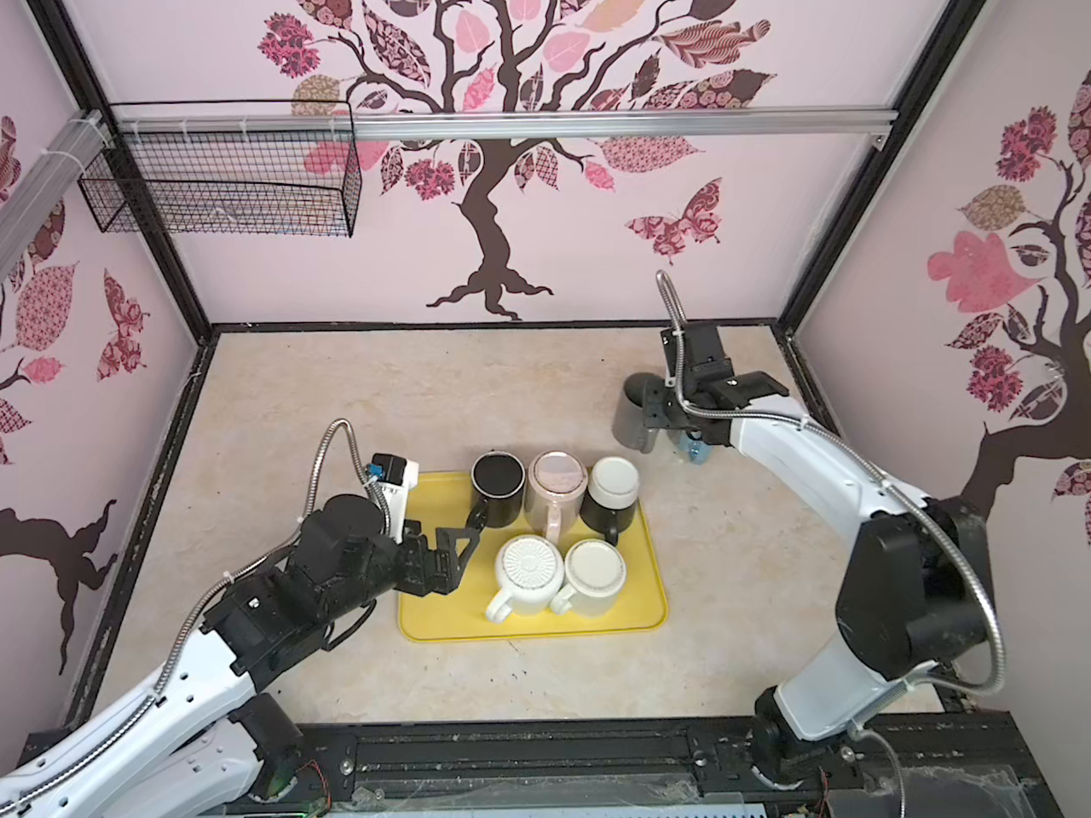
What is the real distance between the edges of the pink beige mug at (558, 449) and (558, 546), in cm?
13.8
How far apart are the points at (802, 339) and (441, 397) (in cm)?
75.3
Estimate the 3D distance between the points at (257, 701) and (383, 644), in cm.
20.5
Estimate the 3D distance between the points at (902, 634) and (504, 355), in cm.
81.4
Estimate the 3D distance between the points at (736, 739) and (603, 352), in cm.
66.4
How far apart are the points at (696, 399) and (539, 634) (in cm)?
39.8
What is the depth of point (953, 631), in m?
0.470
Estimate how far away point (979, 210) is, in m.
0.821
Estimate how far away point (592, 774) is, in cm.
74.9
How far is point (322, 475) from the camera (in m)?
0.539
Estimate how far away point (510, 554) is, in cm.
83.7
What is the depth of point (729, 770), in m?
0.743
